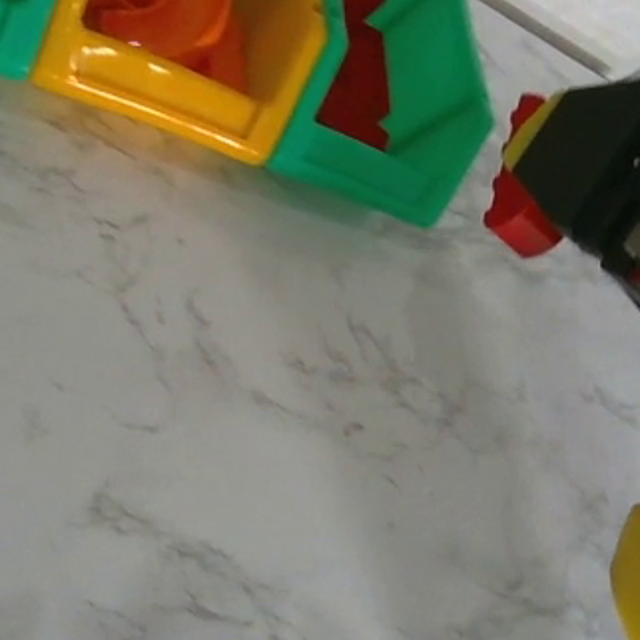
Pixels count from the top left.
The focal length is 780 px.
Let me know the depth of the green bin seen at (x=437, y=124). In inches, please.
17.5 in
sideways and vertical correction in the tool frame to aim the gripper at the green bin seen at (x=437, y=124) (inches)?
4.7 in to the right, 2.4 in down
